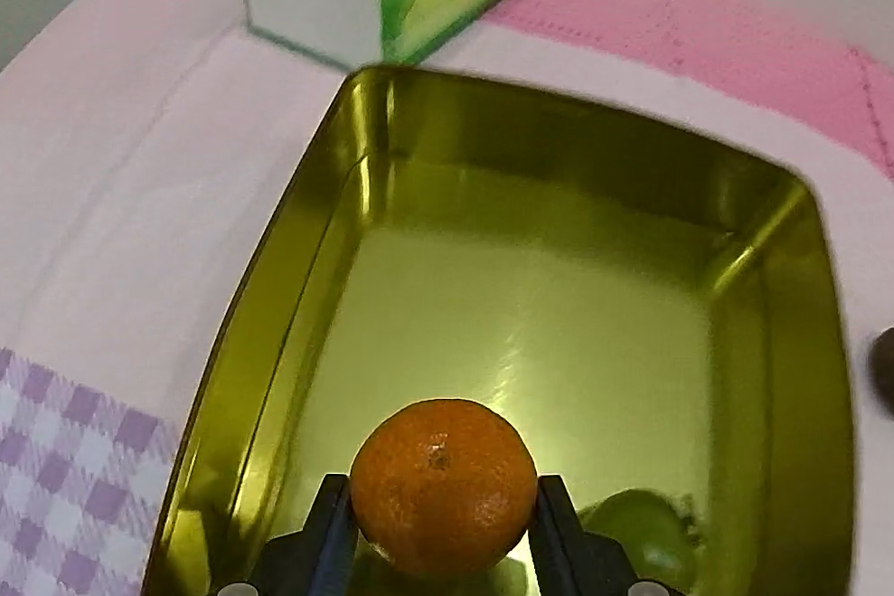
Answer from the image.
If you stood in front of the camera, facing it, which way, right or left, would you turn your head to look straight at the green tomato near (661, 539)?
Left.
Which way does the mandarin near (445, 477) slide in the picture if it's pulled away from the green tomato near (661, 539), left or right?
Left.
